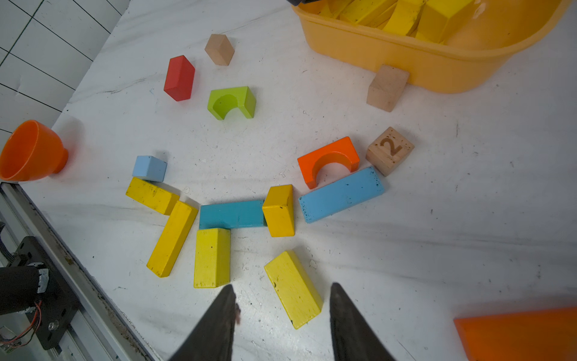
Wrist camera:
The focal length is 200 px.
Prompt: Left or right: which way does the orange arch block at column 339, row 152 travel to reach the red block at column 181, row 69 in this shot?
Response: Left.

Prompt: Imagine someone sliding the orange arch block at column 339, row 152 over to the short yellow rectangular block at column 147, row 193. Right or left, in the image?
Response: Left.

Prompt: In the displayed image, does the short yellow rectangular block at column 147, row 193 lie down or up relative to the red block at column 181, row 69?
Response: Down.

